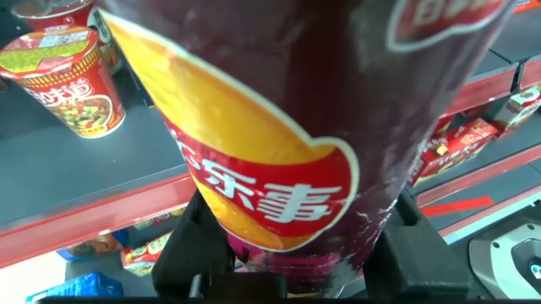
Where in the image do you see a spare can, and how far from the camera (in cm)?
(287, 127), 4.0 cm

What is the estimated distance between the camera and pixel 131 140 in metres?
0.319

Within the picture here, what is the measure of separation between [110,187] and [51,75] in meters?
0.117

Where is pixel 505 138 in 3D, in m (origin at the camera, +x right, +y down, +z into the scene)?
(0.733, -0.057, 0.849)

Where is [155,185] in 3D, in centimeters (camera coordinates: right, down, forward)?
(-11.6, 3.0, 28.0)

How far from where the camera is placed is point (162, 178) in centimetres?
28.2

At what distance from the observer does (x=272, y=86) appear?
36 millimetres

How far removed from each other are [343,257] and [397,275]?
13 millimetres

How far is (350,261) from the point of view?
7.6 cm

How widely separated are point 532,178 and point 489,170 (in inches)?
27.80

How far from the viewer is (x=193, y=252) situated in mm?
75

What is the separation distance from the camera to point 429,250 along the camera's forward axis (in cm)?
7.2

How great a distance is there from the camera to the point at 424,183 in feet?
2.434

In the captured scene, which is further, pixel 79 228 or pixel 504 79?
pixel 504 79

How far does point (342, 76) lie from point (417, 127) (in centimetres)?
1.8

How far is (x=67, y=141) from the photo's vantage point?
32.0cm

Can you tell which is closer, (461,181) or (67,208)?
(67,208)

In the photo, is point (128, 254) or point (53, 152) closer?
point (53, 152)
